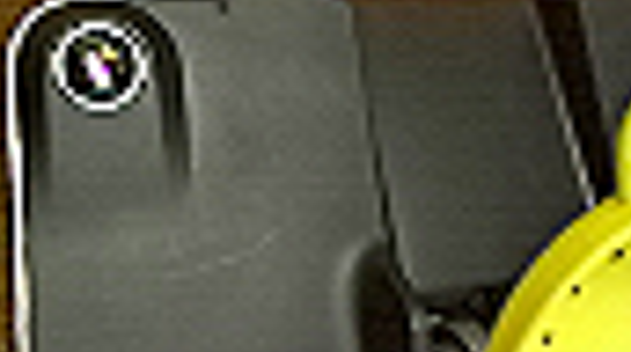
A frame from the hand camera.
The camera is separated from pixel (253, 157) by 44.0 cm.
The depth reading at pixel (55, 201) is 41.2 cm.
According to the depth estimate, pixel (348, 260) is 43.3 cm from the camera.
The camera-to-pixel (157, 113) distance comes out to 43.3 cm.
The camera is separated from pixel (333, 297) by 42.6 cm.
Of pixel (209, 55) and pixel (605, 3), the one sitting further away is pixel (605, 3).
